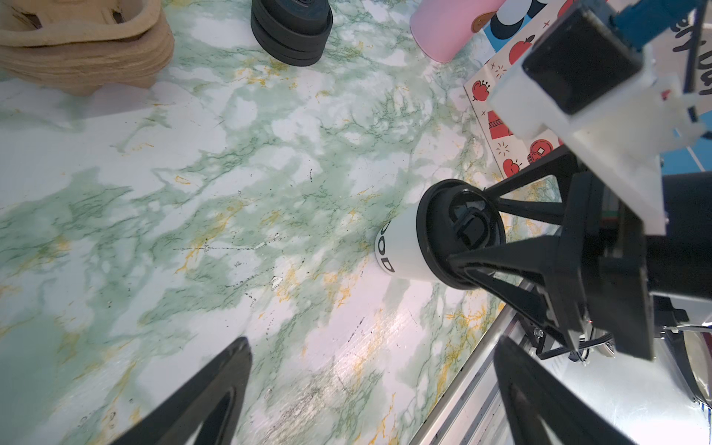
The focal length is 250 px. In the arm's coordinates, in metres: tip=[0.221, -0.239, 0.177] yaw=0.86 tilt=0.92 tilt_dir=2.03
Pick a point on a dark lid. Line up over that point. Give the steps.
Dark lid: pixel (458, 220)
Where the gripper would land: (286, 324)
Gap right in the picture ≈ 0.100 m
Gap up in the picture ≈ 0.073 m
Picture right, in the arm's axes = (cos(yaw), sin(yaw)) = (cos(0.86), sin(0.86)) = (0.652, 0.758)
Picture up, in the arm's axes = (-sin(yaw), cos(yaw)) = (-0.758, 0.652)
Move = gap right × picture right + gap up × picture up = 0.100 × (0.652, 0.758) + 0.073 × (-0.758, 0.652) = (0.010, 0.123) m
Goal = tip + move = (0.221, -0.239) + (0.010, 0.123) = (0.231, -0.116) m
Distance to move = √(0.010² + 0.123²) = 0.123 m
Lined up before moving (within 0.02 m)? 0.123 ≥ 0.02, so no
